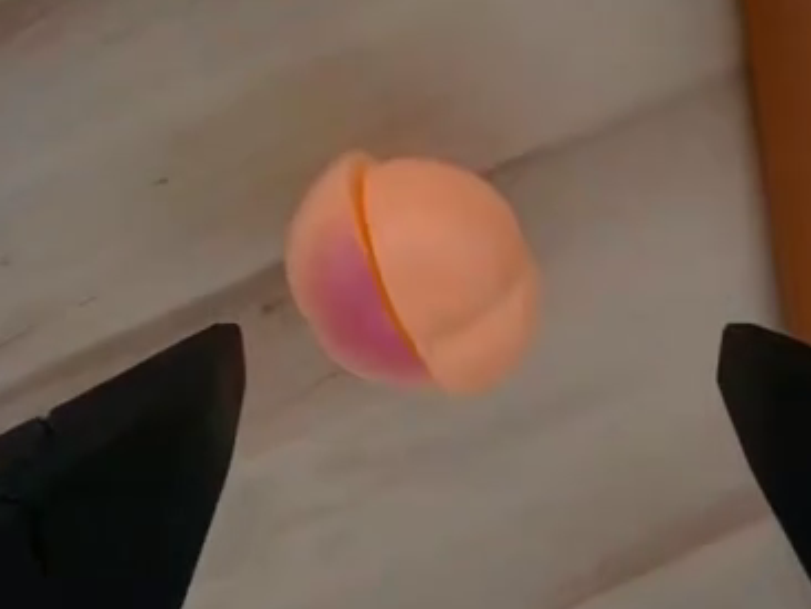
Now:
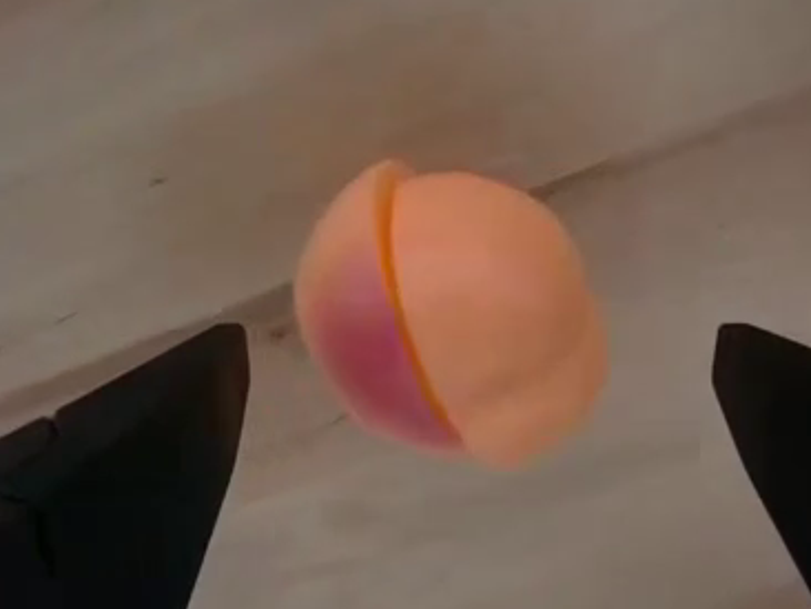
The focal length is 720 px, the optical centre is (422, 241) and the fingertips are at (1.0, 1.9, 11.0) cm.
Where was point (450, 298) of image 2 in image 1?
[416, 257]
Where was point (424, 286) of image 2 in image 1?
[396, 250]
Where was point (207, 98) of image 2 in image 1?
[201, 110]
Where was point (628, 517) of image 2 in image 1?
[576, 453]
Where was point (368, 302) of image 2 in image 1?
[351, 265]
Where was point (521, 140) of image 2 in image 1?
[462, 133]
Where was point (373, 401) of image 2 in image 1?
[358, 348]
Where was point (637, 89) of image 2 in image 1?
[555, 87]
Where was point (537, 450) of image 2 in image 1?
[492, 380]
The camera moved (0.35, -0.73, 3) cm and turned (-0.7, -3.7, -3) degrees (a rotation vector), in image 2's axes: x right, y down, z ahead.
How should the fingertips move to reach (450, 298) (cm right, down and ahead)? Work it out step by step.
Same point in image 1: (416, 257)
Lens distortion: small
Corrected for the turn = (416, 257) rotated by (0.7, 3.7, 3) degrees = (462, 249)
Parallax in y = 249 - 298 = -49 px
Pixels from centre = 249 - 241 = 8 px
Depth = (focal length · move down - pixels from centre · move ahead) / parallax = (720 · (-0.73) - 8 · 3) / (-49) = (-525.6 - 24) / (-49) = -549.6 / (-49) = 11.2 cm
Right of the camera = (x - centre x) · depth / focal length = (450 - 422) · 11.2 / 720 = 0.4 cm
Down from the camera = (y - centre y) · depth / focal length = (298 - 241) · 11.2 / 720 = 0.9 cm
From the fingertips = (right, down, depth) - fingertips = (0.4, 0.9, 11.2) - (1.0, 1.9, 11.0) = (-0.6, -1.0, 0.2) cm
Between the fingers? maybe
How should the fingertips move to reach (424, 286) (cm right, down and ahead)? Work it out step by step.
Same point in image 1: (396, 250)
Lens distortion: small
Corrected for the turn = (396, 250) rotated by (0.7, 3.7, 3) degrees = (442, 241)
Parallax in y = 241 - 286 = -45 px
Pixels from centre = 241 - 241 = 0 px
Depth = (focal length · move down - pixels from centre · move ahead) / parallax = (720 · (-0.73) - 0 · 3) / (-45) = (-525.6 - 0) / (-45) = -525.6 / (-45) = 11.7 cm
Right of the camera = (x - centre x) · depth / focal length = (424 - 422) · 11.7 / 720 = 0.0 cm
Down from the camera = (y - centre y) · depth / focal length = (286 - 241) · 11.7 / 720 = 0.7 cm
From the fingertips = (right, down, depth) - fingertips = (0.0, 0.7, 11.7) - (1.0, 1.9, 11.0) = (-1.0, -1.2, 0.7) cm
Between the fingers? maybe
